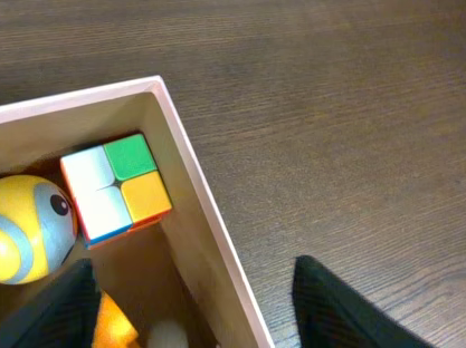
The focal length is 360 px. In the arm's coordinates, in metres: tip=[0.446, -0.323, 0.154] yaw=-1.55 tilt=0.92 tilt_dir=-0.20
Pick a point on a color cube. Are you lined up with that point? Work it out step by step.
Color cube: at (112, 176)
Going straight down, the gripper lands at: (127, 297)
Gap right in the image: about -0.021 m
Gap up in the image: about 0.063 m
Image right, in the arm's axes = (cos(yaw), sin(yaw)) = (cos(-1.55), sin(-1.55)) = (0.021, -1.000)
Image up, in the arm's axes = (-sin(yaw), cos(yaw)) = (1.000, 0.021)
Move = gap right * image right + gap up * image up = -0.021 * (0.021, -1.000) + 0.063 * (1.000, 0.021) = (0.063, 0.022) m
Goal = tip + move = (0.446, -0.323) + (0.063, 0.022) = (0.509, -0.301) m
Distance to move = sqrt(0.063^2 + 0.022^2) = 0.067 m
Lined up (within 0.02 m)? 0.067 >= 0.02, so no
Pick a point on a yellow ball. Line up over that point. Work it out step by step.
Yellow ball: at (20, 230)
Going straight down, the gripper lands at: (127, 297)
Gap right in the image: about -0.061 m
Gap up in the image: about 0.028 m
Image right, in the arm's axes = (cos(yaw), sin(yaw)) = (cos(-1.55), sin(-1.55)) = (0.021, -1.000)
Image up, in the arm's axes = (-sin(yaw), cos(yaw)) = (1.000, 0.021)
Move = gap right * image right + gap up * image up = -0.061 * (0.021, -1.000) + 0.028 * (1.000, 0.021) = (0.027, 0.062) m
Goal = tip + move = (0.446, -0.323) + (0.027, 0.062) = (0.473, -0.261) m
Distance to move = sqrt(0.027^2 + 0.062^2) = 0.068 m
Lined up already (within 0.02 m)? 0.068 >= 0.02, so no
